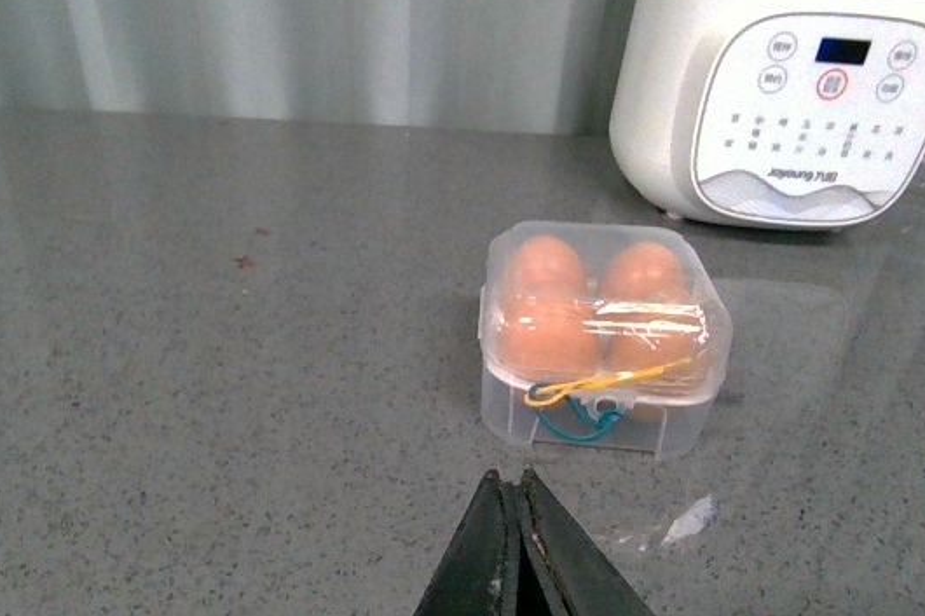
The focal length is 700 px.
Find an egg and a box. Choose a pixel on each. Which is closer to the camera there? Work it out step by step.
Egg: at (644, 269), depth ~ 30.8 cm
Box: at (602, 328), depth ~ 26.9 cm
Depths: 26.9 < 30.8
Closer: box
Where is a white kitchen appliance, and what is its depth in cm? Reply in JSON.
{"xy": [789, 67], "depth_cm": 41.7}
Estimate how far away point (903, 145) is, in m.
0.437
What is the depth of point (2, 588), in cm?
21.6
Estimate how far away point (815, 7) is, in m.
0.403
